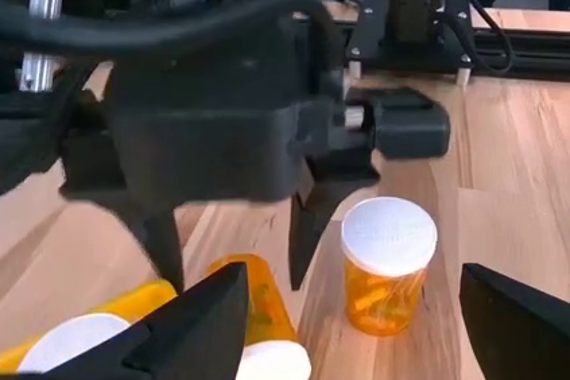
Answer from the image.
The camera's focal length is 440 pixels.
The slotted yellow plastic basket at (154,293) should sit in the middle of the final image. Adding canvas is not allowed, only trimming: which side, right or left? Answer: right
In the picture, is moving to the slotted yellow plastic basket at (154,293) from the centre a move away from or towards the left edge? Answer: towards
